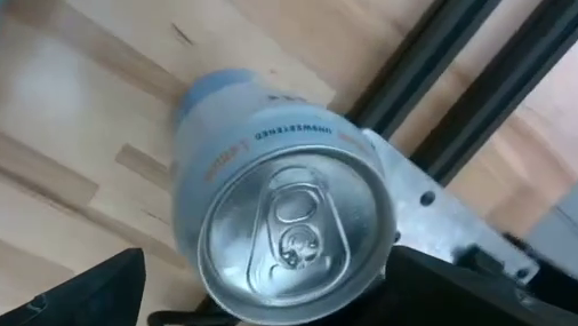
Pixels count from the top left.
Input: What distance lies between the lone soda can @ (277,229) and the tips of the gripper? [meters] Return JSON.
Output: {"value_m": 0.014}
